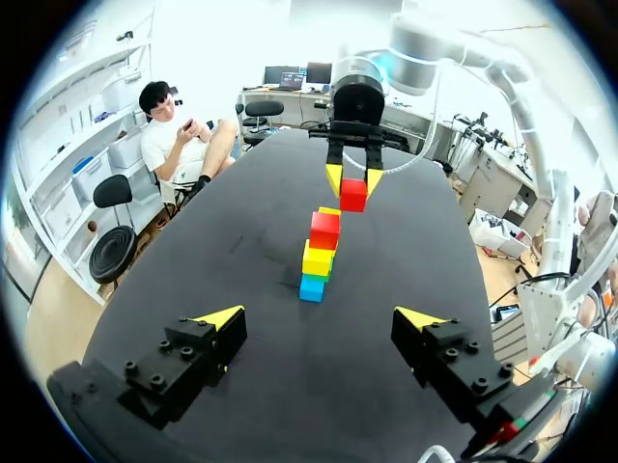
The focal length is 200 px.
what depth is point (326, 75) at
Answer in centimeters. Format: JSON
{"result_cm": 221.0}
what depth is point (447, 201) at
Answer in centimeters. Format: JSON
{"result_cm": 50.9}
what depth is point (424, 102) at
Answer in centimeters. Format: JSON
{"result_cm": 206.3}
what depth is point (338, 352) at
Answer in centimeters. Format: JSON
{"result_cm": 23.1}
what depth is point (344, 199) at
Answer in centimeters. Format: JSON
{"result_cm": 24.1}
what depth is point (262, 90) at
Answer in centimeters. Format: JSON
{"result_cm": 213.9}
